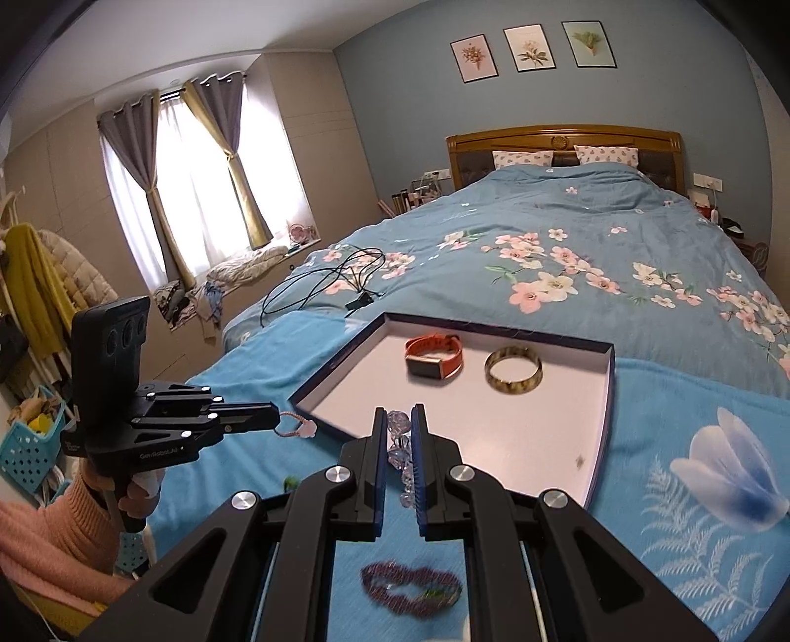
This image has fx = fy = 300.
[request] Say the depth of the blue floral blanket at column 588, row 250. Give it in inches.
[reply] 27.0 in.
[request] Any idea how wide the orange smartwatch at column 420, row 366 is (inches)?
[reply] 2.4 in.
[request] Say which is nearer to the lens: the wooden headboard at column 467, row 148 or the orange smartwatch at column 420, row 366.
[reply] The orange smartwatch.
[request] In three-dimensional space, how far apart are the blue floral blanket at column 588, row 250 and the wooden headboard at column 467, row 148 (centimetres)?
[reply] 176.5 cm.
